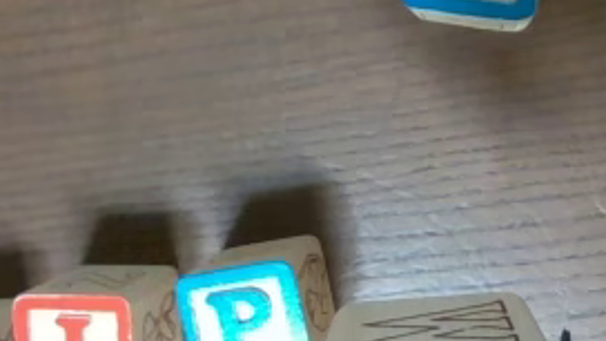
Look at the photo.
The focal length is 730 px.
Q1. What's the depth of the spot at column 157, row 313 in this frame? In metres, please.
A1. About 0.196 m.

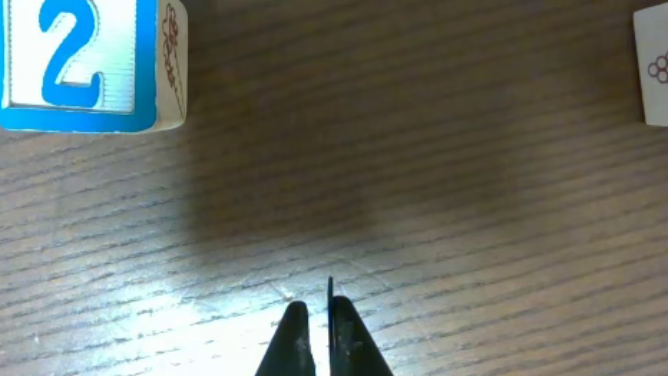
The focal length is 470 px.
Q2. What's the depth of the spot at column 0, row 115 in this frame? In metres, please.
A2. About 0.080 m.

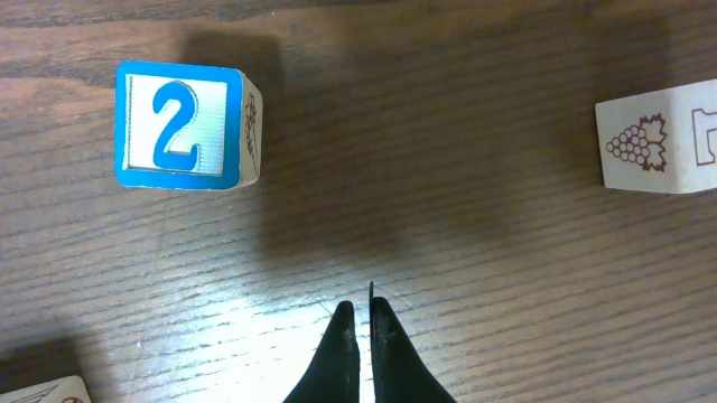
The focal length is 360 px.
Q3. What's the depth of the spot at column 642, row 64 in this frame? In metres, please.
A3. About 0.127 m.

